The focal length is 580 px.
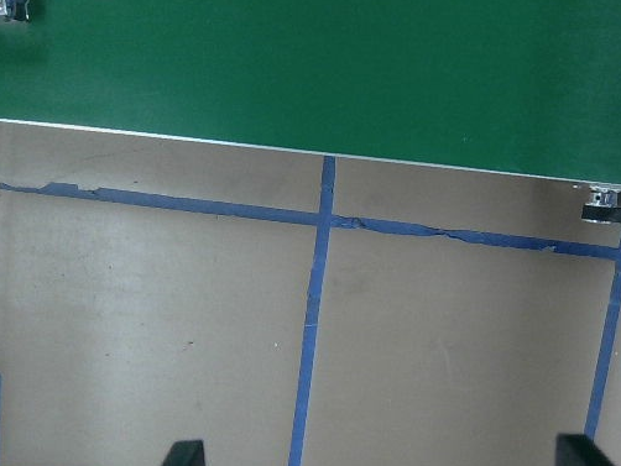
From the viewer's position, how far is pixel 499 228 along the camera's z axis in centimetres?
44.7

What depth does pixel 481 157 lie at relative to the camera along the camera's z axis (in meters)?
0.366

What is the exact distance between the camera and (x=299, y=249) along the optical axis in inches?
17.84

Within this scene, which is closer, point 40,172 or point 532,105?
point 532,105

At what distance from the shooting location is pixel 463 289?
0.454 m

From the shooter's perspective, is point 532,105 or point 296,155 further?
point 296,155

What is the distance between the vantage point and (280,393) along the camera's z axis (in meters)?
0.468

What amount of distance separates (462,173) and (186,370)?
27.0 cm

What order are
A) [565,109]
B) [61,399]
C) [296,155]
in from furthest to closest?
[61,399] > [296,155] > [565,109]

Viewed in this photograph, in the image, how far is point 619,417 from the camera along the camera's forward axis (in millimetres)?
462

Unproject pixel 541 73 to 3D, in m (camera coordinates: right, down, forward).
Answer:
(0.146, -0.101, 0.361)

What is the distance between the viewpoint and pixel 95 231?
0.456 m

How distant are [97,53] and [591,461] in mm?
352

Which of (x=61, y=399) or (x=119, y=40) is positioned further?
(x=61, y=399)

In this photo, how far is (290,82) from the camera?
36.6cm

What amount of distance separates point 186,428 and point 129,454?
53 mm

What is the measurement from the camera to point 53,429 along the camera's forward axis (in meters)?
0.476

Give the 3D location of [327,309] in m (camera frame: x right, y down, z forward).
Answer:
(0.013, 0.061, 0.458)

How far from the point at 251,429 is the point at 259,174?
208 mm

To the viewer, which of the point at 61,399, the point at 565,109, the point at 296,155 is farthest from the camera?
the point at 61,399

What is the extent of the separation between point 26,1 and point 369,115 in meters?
0.224

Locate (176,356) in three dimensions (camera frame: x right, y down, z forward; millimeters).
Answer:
(-108, 100, 466)

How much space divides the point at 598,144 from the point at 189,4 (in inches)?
10.76
